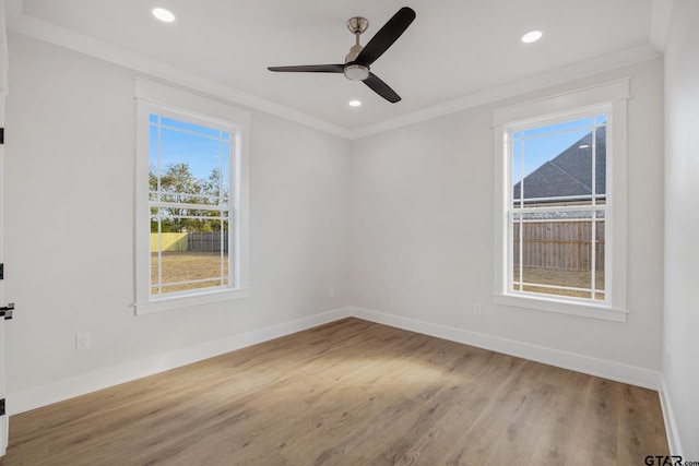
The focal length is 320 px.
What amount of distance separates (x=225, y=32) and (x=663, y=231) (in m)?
3.83

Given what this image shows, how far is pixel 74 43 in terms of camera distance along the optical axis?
2527 mm

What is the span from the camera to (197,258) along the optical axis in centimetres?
340

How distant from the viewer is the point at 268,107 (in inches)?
151

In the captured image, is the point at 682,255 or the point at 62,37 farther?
the point at 62,37

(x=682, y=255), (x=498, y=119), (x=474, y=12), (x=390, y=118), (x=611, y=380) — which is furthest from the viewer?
(x=390, y=118)

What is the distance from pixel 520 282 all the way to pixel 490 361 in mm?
914

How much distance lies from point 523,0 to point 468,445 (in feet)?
9.53

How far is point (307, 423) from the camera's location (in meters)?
2.21

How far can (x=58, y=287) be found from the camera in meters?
2.48

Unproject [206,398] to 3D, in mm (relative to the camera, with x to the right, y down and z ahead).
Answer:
(-1117, 1301, 2527)

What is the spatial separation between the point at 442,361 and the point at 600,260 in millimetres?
1768

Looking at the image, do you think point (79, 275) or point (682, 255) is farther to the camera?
point (79, 275)

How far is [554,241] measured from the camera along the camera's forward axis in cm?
330

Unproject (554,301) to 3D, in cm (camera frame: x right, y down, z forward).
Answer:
(201, 67, 316)

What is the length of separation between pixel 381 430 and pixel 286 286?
2314 mm

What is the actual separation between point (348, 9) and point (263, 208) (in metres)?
2.31

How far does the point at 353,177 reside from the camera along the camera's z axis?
16.3ft

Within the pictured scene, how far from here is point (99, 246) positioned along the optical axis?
268cm

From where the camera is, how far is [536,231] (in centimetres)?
341

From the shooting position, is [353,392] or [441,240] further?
[441,240]

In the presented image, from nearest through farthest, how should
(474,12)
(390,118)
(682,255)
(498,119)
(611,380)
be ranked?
(682,255)
(474,12)
(611,380)
(498,119)
(390,118)

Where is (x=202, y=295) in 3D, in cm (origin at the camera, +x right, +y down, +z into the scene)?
(-151, 64, 332)
